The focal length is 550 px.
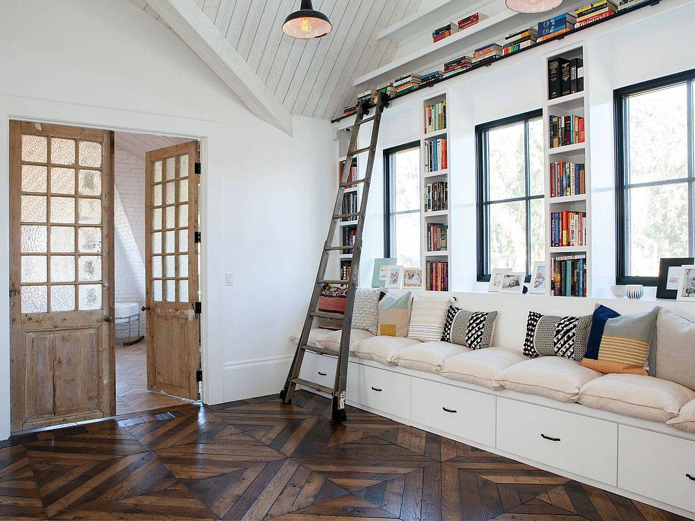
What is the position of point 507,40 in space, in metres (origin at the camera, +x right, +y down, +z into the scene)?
(1.18, -1.62, 4.01)

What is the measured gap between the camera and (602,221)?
360 cm

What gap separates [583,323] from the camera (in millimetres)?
3400

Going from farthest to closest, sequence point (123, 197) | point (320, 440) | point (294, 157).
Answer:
1. point (123, 197)
2. point (294, 157)
3. point (320, 440)

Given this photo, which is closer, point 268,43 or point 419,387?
point 419,387

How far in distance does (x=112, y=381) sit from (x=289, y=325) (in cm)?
163

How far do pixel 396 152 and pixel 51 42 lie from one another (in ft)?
10.2

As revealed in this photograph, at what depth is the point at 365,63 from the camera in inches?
210

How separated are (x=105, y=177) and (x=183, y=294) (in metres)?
1.18

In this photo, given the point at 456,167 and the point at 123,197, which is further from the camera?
the point at 123,197

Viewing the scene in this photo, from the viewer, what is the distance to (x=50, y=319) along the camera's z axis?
4.25 meters

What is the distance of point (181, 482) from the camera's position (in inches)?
122

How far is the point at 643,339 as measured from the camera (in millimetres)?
2984

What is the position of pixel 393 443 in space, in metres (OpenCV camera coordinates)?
(0.31, 1.22, 3.66)

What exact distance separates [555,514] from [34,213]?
4.03m

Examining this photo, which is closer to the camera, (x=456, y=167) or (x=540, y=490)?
(x=540, y=490)

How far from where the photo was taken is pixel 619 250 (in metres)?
3.71

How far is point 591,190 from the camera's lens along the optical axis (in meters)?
3.53

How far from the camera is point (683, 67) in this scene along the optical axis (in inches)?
132

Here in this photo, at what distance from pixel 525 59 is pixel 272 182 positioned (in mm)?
2500

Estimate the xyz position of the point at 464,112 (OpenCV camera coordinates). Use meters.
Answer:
(0.97, -1.23, 4.53)

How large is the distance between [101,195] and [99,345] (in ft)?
3.98

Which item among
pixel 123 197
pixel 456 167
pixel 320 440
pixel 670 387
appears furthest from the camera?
pixel 123 197
